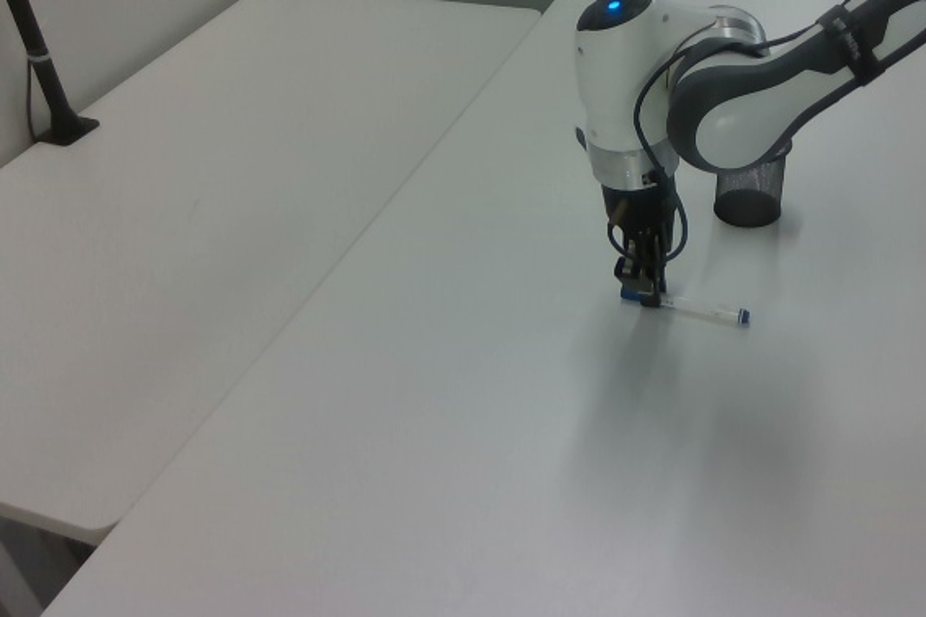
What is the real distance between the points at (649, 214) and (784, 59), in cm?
23.8
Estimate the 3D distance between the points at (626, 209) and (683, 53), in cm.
17.8
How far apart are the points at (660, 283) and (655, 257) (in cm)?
7.2
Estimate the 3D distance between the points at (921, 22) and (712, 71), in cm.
16.4
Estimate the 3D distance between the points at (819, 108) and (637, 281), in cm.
27.8
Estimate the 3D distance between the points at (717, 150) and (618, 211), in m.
0.19
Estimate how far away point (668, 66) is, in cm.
90.4
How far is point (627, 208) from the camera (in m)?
0.98
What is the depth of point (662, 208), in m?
0.99
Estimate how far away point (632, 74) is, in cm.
88.1
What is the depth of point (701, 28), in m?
0.88
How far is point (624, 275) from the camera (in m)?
1.01
